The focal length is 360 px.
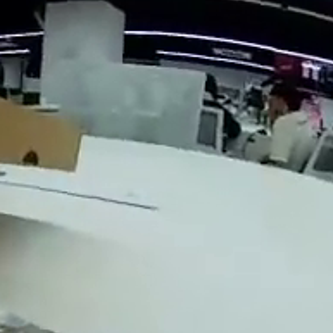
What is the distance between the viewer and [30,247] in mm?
275

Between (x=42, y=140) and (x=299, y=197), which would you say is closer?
(x=42, y=140)

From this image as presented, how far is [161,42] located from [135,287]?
5.16 meters

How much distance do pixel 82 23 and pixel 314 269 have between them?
17.771 ft

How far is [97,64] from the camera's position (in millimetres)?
1166

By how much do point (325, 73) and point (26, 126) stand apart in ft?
10.89

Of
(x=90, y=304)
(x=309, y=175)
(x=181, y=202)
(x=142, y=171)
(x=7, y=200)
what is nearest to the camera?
(x=90, y=304)

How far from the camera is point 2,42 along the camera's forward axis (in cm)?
466.5

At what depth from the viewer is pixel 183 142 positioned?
3.562 feet

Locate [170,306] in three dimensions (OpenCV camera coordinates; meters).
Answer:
(0.004, 0.089, 0.223)

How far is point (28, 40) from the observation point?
4787 mm

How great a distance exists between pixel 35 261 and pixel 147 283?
8.6 cm

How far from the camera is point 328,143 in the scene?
7.936 feet

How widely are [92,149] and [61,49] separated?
15.711ft

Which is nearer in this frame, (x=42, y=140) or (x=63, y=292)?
(x=63, y=292)

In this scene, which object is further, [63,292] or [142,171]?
[142,171]

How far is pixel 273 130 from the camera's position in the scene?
259.8cm

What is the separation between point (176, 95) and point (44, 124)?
0.89 meters

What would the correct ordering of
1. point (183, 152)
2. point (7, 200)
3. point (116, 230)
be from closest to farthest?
point (116, 230) → point (7, 200) → point (183, 152)

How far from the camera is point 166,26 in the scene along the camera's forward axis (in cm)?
492.4

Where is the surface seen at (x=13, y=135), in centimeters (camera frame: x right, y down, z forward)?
(-9.5, -2.2, 21.7)

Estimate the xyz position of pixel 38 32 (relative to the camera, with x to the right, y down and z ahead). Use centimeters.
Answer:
(-166.4, -200.4, 476.2)

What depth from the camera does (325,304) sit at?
0.26m
